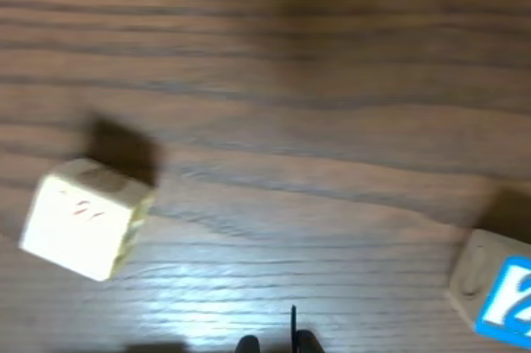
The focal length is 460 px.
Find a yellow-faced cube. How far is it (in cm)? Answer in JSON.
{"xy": [92, 203], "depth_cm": 14.7}
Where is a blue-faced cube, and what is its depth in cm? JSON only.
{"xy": [517, 290], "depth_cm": 15.0}
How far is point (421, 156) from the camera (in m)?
0.170
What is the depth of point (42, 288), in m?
0.188
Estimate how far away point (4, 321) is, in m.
0.193
